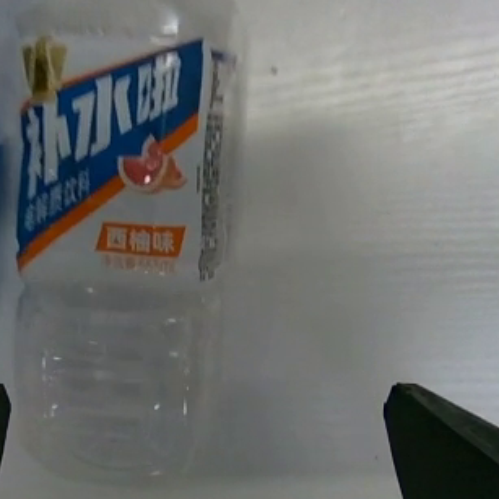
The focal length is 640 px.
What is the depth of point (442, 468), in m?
0.11
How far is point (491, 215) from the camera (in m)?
0.23
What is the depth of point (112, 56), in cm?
17.2
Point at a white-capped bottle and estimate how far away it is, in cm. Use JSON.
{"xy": [132, 31], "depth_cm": 17.1}
